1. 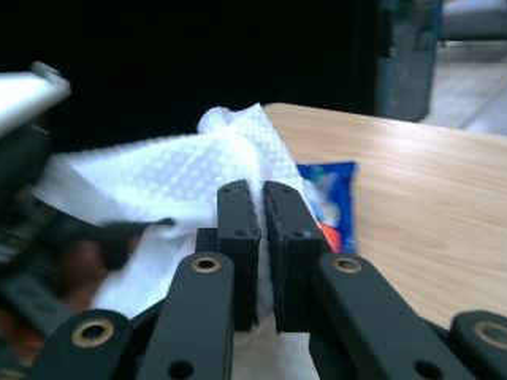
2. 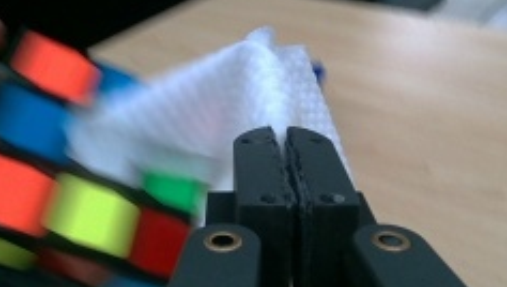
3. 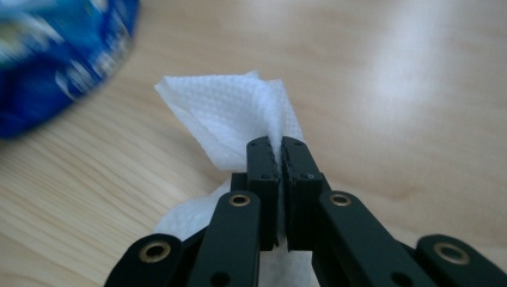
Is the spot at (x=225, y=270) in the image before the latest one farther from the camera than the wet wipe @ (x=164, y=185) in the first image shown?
No.

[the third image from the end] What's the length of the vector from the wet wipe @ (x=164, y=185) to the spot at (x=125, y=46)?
Approx. 1.106 m.

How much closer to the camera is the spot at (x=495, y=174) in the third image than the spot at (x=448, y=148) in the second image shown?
0.199 m.

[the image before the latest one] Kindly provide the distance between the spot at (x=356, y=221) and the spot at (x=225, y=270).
Approx. 0.025 m.

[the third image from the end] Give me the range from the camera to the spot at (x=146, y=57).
Approx. 1.126 m.

